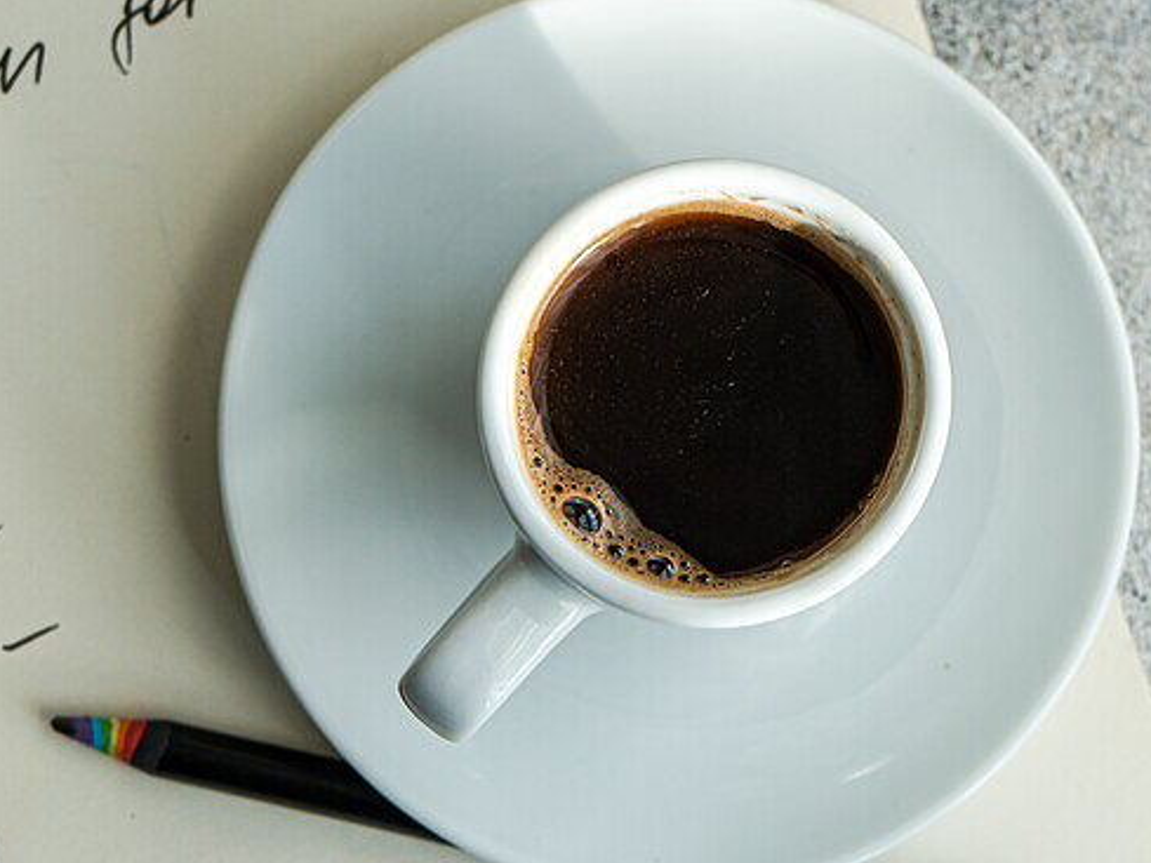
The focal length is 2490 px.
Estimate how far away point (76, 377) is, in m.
0.35
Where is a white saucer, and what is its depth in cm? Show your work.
Pixel: (634, 685)
Endpoints: (347, 121), (985, 772)
Apparent span = sqrt((985 - 347)^2 + (772 - 121)^2) = 912 px
Real span ≈ 12.2 cm
Depth = focal length * real span / apparent span = 2490 * 12.2 / 912 = 33.3 cm
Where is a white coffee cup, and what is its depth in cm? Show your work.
Pixel: (573, 565)
Endpoints: (422, 720), (876, 224)
Apparent span = sqrt((876 - 422)^2 + (720 - 224)^2) = 672 px
Real span ≈ 8.2 cm
Depth = focal length * real span / apparent span = 2490 * 8.2 / 672 = 30.4 cm
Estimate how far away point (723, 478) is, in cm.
32.5
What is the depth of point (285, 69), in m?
0.36
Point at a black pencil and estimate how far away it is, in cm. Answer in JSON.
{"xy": [373, 810], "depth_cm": 34.8}
